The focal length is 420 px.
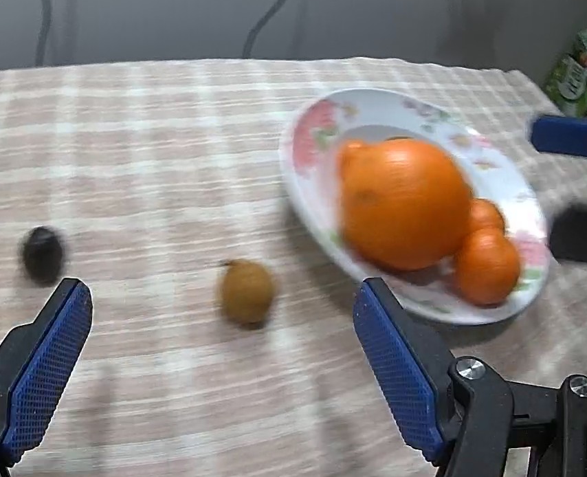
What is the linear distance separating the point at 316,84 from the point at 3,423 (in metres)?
0.326

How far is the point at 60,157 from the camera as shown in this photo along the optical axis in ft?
0.706

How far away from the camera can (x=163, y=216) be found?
214 millimetres

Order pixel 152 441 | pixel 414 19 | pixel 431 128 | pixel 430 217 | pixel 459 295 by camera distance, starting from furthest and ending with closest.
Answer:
pixel 414 19 > pixel 431 128 > pixel 459 295 > pixel 430 217 > pixel 152 441

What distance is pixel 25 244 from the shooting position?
0.162 metres

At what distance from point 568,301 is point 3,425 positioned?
31.5 cm

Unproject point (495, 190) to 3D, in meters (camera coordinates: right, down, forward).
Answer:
(0.143, -0.028, 0.271)

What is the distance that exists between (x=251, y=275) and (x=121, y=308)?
6.1cm

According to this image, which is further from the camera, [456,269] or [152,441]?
[456,269]

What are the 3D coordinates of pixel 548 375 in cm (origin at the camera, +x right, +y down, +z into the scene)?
(15.6, 8.7, 21.2)

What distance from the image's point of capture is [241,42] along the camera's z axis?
48.0cm

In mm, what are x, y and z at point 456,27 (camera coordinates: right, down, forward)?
(273, -320, 579)

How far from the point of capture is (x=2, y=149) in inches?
8.08

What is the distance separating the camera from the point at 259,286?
181 millimetres

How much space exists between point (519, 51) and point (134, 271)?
2.633 ft

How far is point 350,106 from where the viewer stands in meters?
0.272

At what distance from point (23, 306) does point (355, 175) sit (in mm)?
164

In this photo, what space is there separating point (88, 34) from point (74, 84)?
19.9 cm

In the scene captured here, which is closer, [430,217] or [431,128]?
[430,217]

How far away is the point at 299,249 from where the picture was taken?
8.90 inches

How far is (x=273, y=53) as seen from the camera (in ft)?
1.678

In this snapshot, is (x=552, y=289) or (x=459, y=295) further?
(x=552, y=289)

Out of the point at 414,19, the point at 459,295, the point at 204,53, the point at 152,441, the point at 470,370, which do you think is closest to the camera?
the point at 470,370
